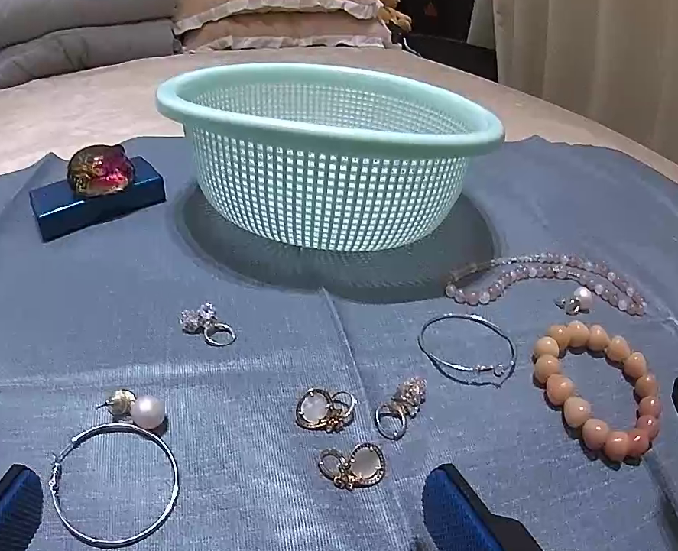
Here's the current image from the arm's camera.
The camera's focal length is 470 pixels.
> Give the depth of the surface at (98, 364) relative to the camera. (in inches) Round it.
7 in
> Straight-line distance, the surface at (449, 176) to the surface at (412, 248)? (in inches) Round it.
2 in
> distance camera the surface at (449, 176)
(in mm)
230 mm
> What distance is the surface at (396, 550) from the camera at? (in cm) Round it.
12 cm
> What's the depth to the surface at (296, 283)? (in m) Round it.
0.23 m
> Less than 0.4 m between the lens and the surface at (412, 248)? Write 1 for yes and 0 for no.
1
